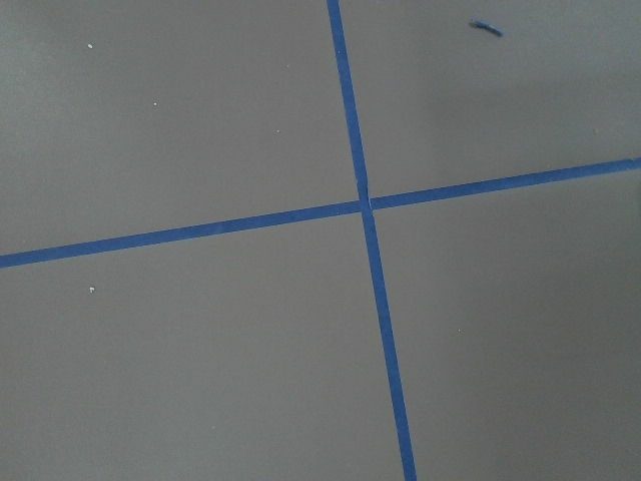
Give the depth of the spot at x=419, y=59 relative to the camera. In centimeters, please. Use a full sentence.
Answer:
The spot at x=419, y=59 has a depth from the camera of 41.0 cm.
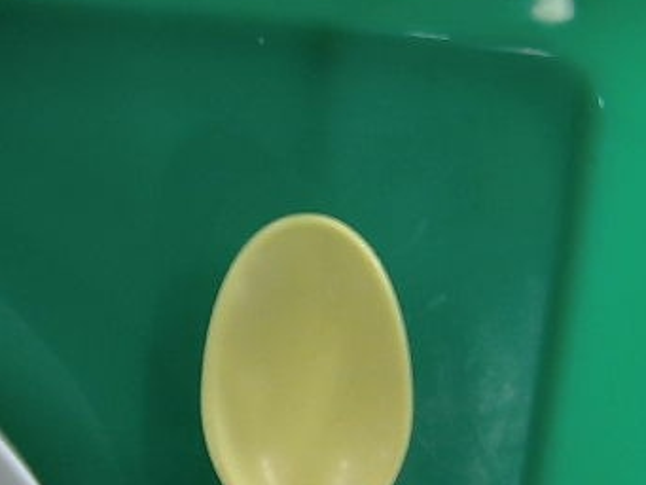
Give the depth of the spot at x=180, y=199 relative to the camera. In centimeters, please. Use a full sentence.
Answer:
The spot at x=180, y=199 has a depth from the camera of 15.6 cm.
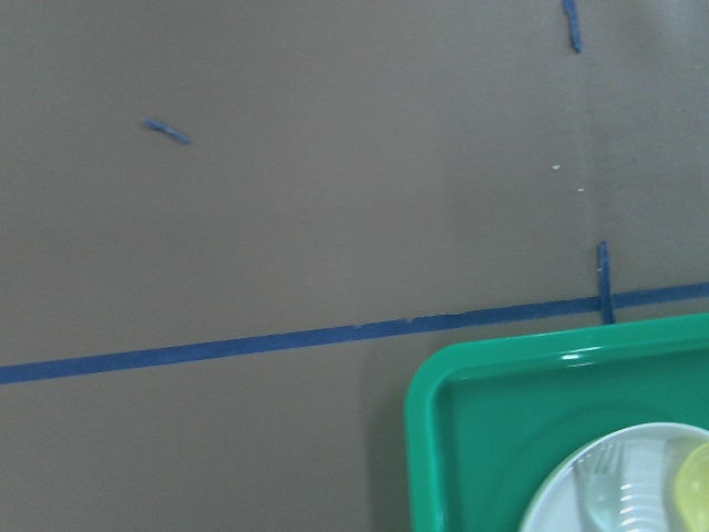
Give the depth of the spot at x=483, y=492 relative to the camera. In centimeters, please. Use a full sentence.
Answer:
The spot at x=483, y=492 has a depth from the camera of 32.1 cm.
